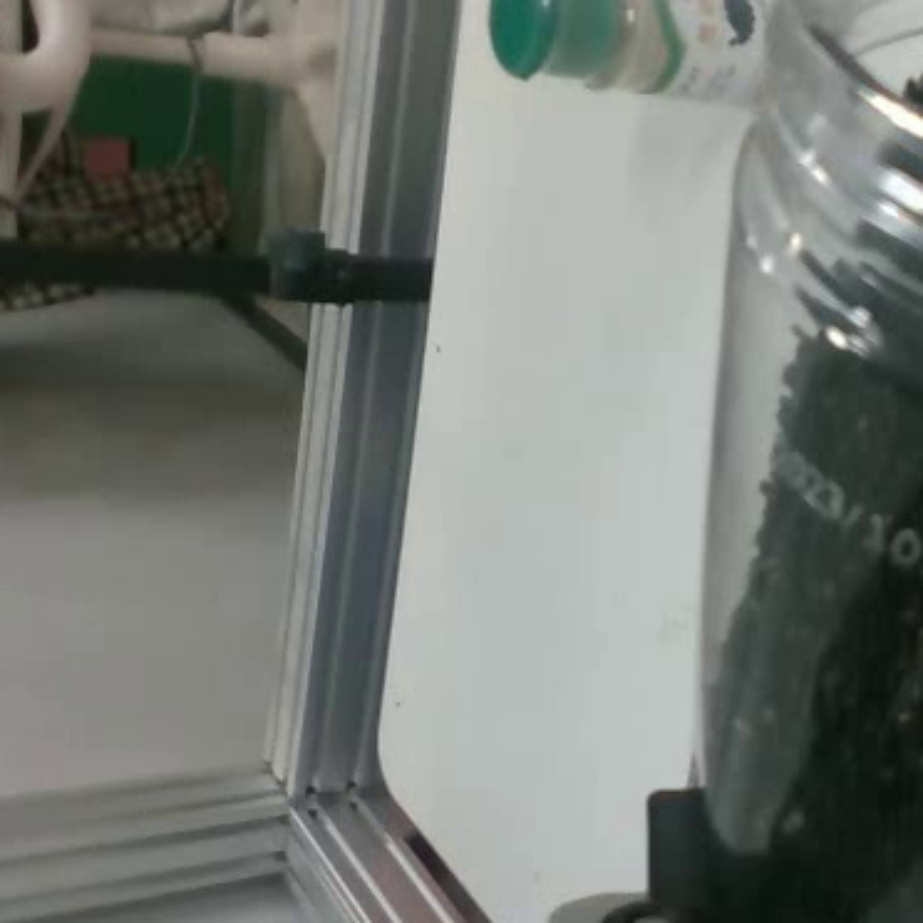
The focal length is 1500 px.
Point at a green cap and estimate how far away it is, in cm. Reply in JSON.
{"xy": [586, 45], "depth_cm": 43.8}
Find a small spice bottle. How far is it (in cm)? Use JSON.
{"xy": [691, 45], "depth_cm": 45.5}
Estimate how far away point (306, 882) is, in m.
1.028
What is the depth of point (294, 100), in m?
2.029
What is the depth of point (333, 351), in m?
0.942
